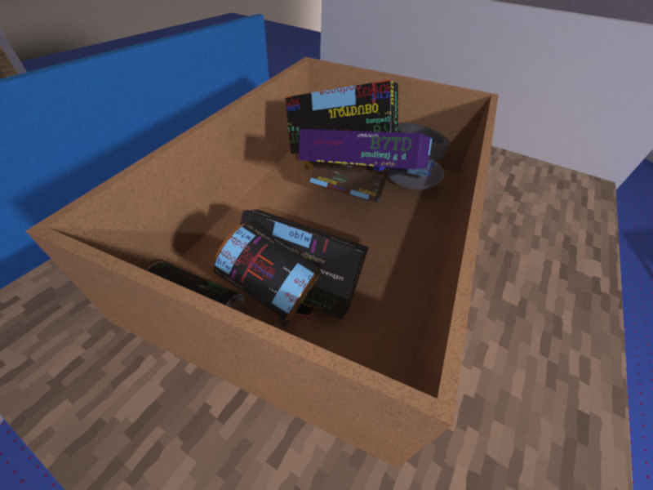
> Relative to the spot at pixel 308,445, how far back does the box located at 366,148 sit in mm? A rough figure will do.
About 57 mm
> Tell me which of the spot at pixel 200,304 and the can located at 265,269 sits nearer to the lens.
The spot at pixel 200,304
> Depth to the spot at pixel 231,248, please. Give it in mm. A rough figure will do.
About 347 mm
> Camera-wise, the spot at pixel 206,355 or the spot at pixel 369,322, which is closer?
The spot at pixel 206,355
